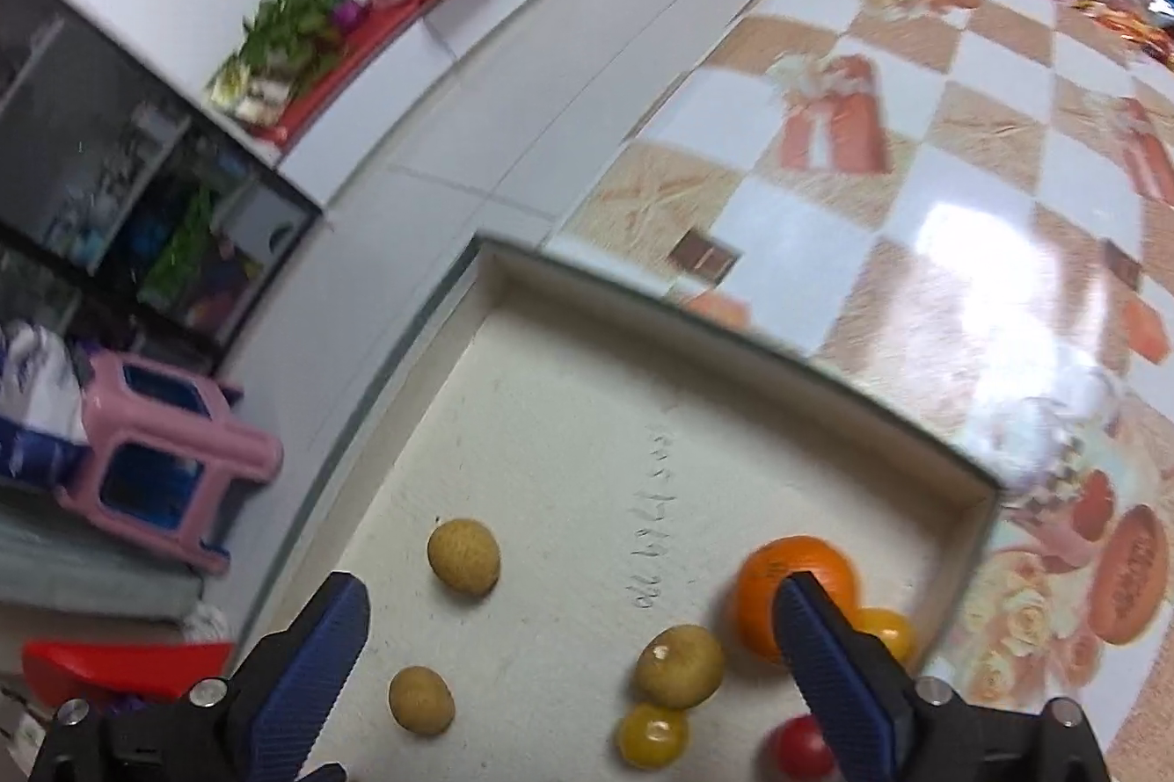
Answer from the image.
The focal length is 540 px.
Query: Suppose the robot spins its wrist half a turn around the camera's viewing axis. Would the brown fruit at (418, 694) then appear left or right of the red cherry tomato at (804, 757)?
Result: Right
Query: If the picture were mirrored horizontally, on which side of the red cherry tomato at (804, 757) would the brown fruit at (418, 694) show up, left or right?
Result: Right
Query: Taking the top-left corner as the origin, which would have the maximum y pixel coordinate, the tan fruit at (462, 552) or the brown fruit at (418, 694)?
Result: The brown fruit
